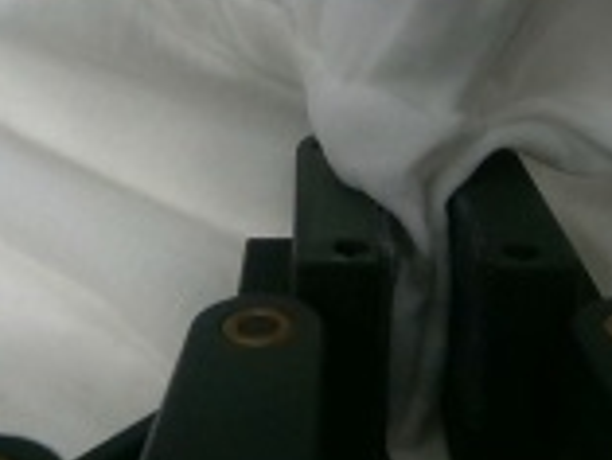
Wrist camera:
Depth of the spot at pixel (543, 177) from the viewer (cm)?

9.9

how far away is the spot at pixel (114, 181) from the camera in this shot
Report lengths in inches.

4.6

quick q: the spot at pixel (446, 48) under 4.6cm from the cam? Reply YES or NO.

NO

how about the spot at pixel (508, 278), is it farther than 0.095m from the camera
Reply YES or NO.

NO

